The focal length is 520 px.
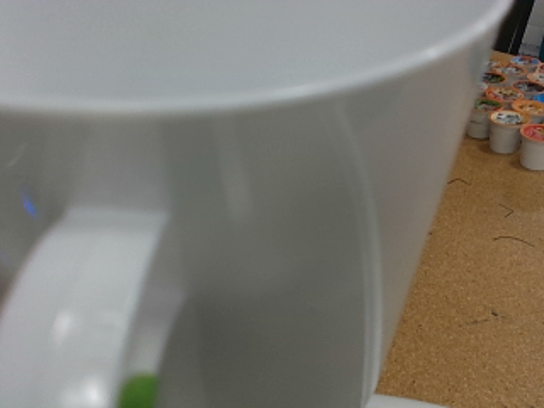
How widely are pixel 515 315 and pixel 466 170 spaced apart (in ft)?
0.810

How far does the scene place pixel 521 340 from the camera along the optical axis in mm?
430

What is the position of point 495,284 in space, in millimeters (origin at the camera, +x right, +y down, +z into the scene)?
(199, 75, 485)

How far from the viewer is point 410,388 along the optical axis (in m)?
0.396

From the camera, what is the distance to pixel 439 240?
0.543 meters

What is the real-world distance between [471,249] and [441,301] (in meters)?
0.088

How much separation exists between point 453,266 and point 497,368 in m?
0.121

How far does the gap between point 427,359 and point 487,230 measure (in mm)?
195

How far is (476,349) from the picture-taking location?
0.424m

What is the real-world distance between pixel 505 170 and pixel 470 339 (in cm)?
29.3

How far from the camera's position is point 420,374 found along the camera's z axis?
0.406m

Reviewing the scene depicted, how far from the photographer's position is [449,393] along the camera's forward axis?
0.391m

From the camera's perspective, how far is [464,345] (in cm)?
42.8

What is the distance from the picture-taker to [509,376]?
1.317 ft

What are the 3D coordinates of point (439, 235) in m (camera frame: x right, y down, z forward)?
(0.167, 0.034, 0.549)

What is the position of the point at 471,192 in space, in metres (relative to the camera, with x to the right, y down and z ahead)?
(0.224, -0.012, 0.614)

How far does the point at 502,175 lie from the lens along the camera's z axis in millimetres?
642
